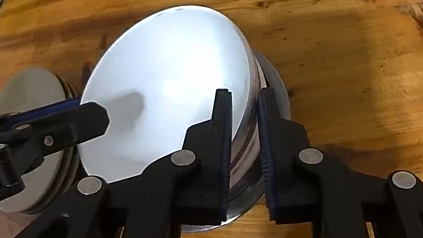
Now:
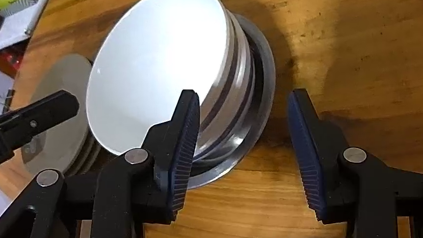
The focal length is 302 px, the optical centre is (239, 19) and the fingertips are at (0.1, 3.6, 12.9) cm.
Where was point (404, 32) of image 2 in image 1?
[402, 66]
